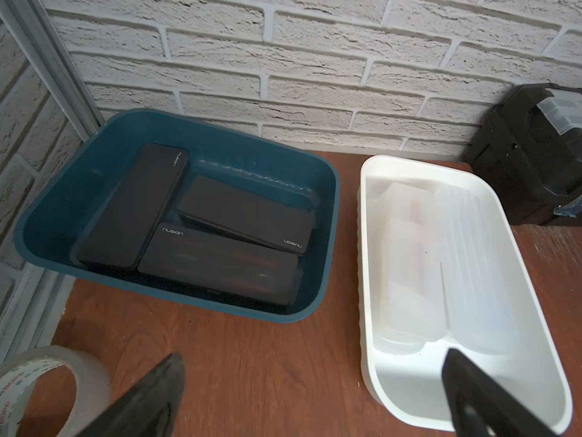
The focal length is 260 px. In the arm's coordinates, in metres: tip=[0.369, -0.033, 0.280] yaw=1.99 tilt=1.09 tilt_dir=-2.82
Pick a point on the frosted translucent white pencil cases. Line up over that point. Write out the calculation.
Frosted translucent white pencil cases: pixel (473, 260)
Spot straight below the gripper: (276, 392)
Error right in the image: about 0.247 m
Error up in the image: about 0.136 m
Image right, in the arm's axes = (cos(yaw), sin(yaw)) = (cos(1.99), sin(1.99)) = (-0.407, 0.913)
Image up, in the arm's axes = (-sin(yaw), cos(yaw)) = (-0.913, -0.407)
Move = error right * image right + error up * image up = 0.247 * (-0.407, 0.913) + 0.136 * (-0.913, -0.407) = (-0.225, 0.170) m
New position = tip + move = (0.369, -0.033) + (-0.225, 0.170) = (0.144, 0.137) m
Length of the move = sqrt((-0.225)^2 + 0.170^2) = 0.282 m
Lined up before moving (within 0.02 m)? 0.282 >= 0.02, so no
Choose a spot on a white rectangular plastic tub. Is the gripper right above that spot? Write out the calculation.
White rectangular plastic tub: pixel (409, 387)
Spot straight below the gripper: (276, 392)
Error right in the image: about 0.165 m
Error up in the image: about 0.005 m
Image right, in the arm's axes = (cos(yaw), sin(yaw)) = (cos(1.99), sin(1.99)) = (-0.407, 0.913)
Image up, in the arm's axes = (-sin(yaw), cos(yaw)) = (-0.913, -0.407)
Move = error right * image right + error up * image up = 0.165 * (-0.407, 0.913) + 0.005 * (-0.913, -0.407) = (-0.072, 0.149) m
New position = tip + move = (0.369, -0.033) + (-0.072, 0.149) = (0.297, 0.116) m
Length of the move = sqrt((-0.072)^2 + 0.149^2) = 0.165 m
Lined up (within 0.02 m)? 0.165 >= 0.02, so no
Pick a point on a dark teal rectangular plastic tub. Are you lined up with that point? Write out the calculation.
Dark teal rectangular plastic tub: pixel (238, 159)
Spot straight below the gripper: (276, 392)
Error right in the image: about -0.092 m
Error up in the image: about 0.311 m
Image right, in the arm's axes = (cos(yaw), sin(yaw)) = (cos(1.99), sin(1.99)) = (-0.407, 0.913)
Image up, in the arm's axes = (-sin(yaw), cos(yaw)) = (-0.913, -0.407)
Move = error right * image right + error up * image up = -0.092 * (-0.407, 0.913) + 0.311 * (-0.913, -0.407) = (-0.246, -0.211) m
New position = tip + move = (0.369, -0.033) + (-0.246, -0.211) = (0.123, -0.244) m
Length of the move = sqrt((-0.246)^2 + (-0.211)^2) = 0.324 m
Lined up (within 0.02 m)? 0.324 >= 0.02, so no
